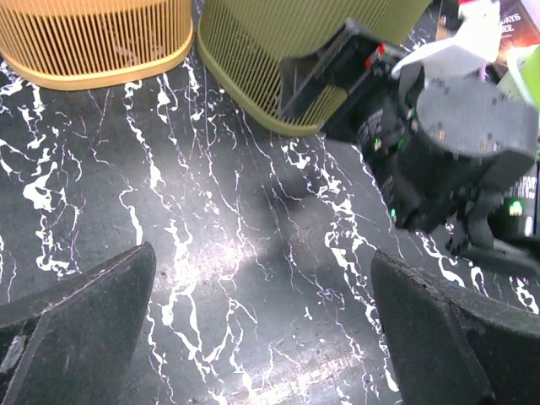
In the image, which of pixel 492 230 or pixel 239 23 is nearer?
pixel 492 230

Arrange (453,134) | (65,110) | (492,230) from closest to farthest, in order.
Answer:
(453,134) < (492,230) < (65,110)

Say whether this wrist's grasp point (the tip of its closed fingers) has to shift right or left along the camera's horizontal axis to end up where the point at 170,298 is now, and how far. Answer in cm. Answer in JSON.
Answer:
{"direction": "left", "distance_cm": 10.5}

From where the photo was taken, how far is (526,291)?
52.6 cm

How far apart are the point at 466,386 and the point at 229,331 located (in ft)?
1.135

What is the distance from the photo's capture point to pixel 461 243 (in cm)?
26.4

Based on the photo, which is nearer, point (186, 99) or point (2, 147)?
point (2, 147)

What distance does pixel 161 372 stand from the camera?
36.9cm

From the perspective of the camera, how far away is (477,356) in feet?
0.255

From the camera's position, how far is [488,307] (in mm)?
88

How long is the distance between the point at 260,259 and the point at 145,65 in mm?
284

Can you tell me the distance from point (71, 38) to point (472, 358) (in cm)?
45.6

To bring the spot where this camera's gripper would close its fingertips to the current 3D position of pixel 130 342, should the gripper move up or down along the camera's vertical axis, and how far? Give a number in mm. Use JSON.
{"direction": "down", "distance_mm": 26}

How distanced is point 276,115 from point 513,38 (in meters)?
0.553

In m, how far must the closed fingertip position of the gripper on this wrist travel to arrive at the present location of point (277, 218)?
0.311

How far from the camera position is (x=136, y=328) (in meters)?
0.125

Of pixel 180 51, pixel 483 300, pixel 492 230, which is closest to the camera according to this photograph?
pixel 483 300

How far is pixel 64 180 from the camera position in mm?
406

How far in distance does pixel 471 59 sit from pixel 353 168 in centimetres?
25.9

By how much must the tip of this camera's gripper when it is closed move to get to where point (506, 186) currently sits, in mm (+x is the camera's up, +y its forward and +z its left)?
(30, 78, -151)

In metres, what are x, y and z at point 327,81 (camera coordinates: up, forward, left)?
(0.100, 0.301, -0.047)

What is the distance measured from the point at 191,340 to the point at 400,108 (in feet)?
1.006

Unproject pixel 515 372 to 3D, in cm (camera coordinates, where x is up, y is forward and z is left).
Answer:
(-3.1, 6.7, -4.5)

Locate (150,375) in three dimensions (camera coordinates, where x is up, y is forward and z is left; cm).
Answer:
(-17.6, 36.5, 12.1)

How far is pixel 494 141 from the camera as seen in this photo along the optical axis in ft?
0.651

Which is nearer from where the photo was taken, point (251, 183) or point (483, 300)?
point (483, 300)

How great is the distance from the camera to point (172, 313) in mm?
391
